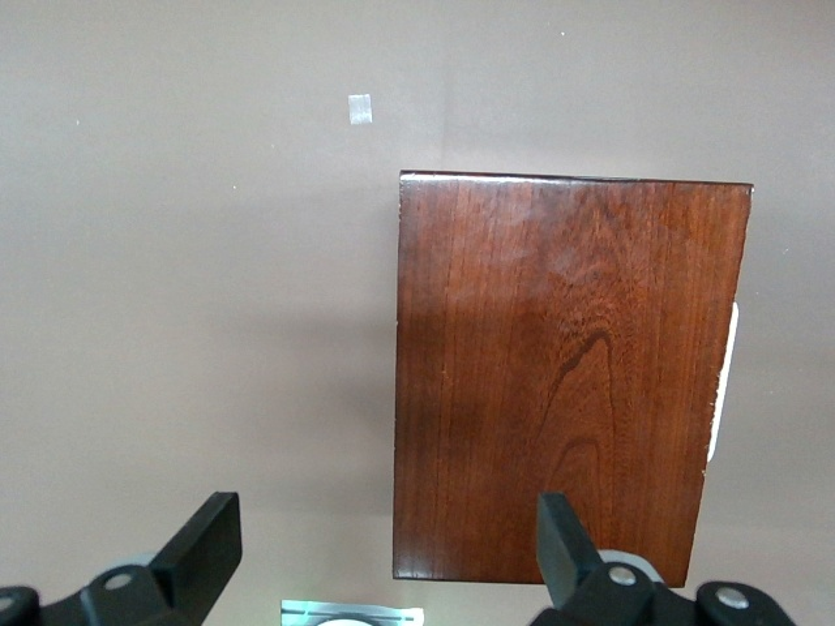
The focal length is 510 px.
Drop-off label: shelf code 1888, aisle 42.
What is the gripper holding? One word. Nothing
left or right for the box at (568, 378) Right.
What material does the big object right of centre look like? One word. Wood
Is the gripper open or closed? The gripper is open.
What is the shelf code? The shelf code is 1888.
